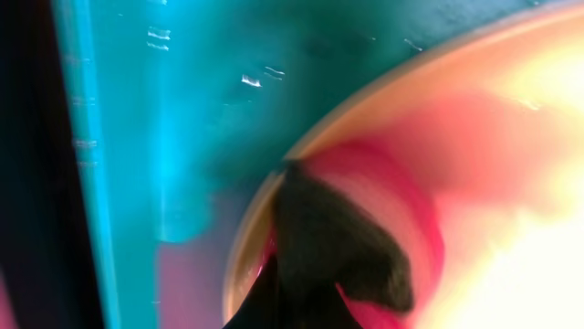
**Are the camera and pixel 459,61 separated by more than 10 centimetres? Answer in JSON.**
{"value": false}

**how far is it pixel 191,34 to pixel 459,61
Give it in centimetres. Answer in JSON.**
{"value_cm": 7.4}

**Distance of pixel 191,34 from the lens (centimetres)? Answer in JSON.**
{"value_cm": 8.6}

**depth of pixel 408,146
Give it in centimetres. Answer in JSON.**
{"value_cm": 8.5}

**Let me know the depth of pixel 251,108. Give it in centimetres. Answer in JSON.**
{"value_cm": 8.7}

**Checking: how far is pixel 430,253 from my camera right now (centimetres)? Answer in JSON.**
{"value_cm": 9.7}

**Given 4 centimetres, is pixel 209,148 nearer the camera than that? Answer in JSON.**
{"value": false}

